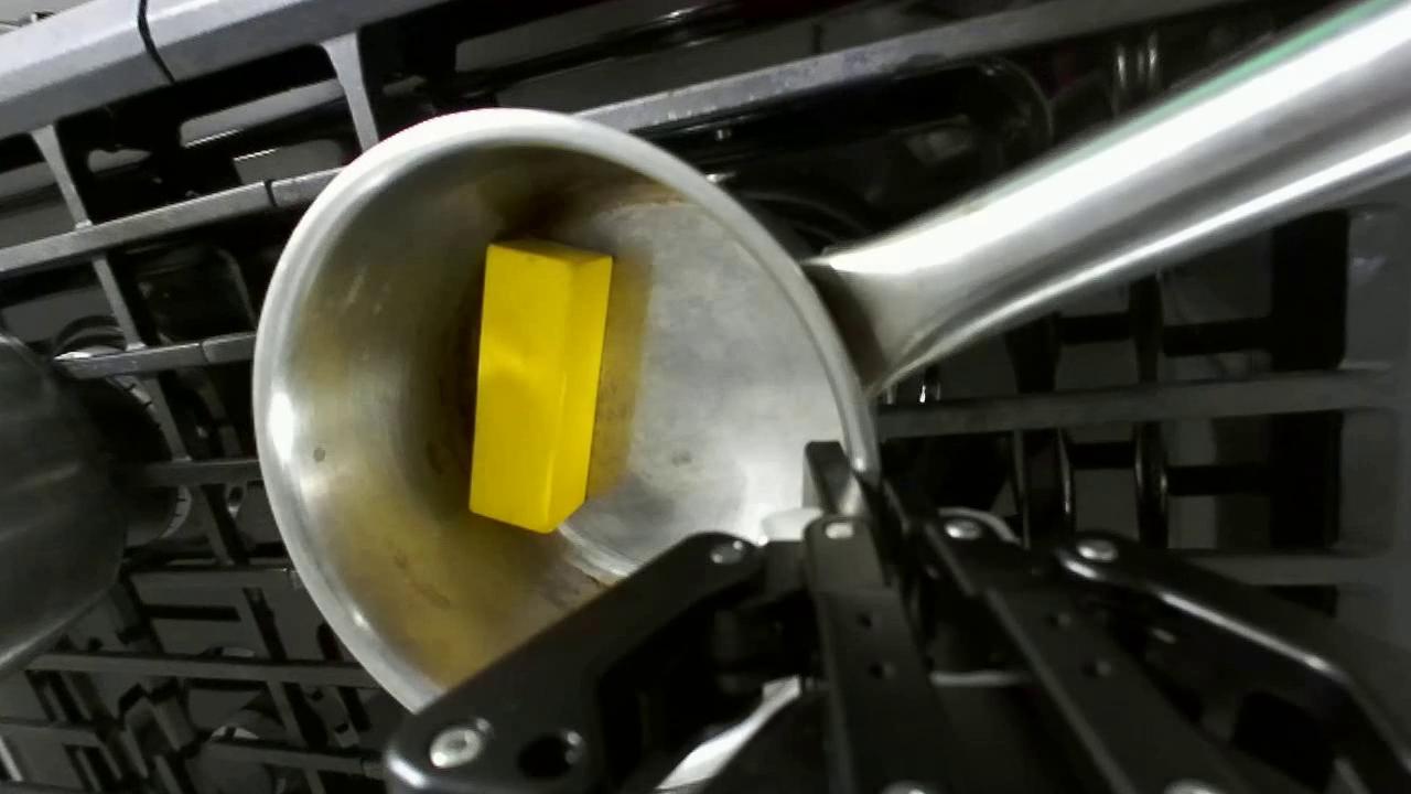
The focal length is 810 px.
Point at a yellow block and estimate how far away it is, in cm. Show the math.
Location: (540, 387)
Edge pixels: (476, 381), (598, 394)
Apparent size = √((598 − 476)² + (394 − 381)²) = 123 px
Actual size ≈ 3.4 cm
Depth = focal length × actual size / apparent size = 810 × 3.4 / 123 = 22.4 cm
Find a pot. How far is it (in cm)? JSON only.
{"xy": [353, 419], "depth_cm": 22.2}
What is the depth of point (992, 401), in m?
0.229
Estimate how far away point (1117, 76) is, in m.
0.232
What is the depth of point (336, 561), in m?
0.210
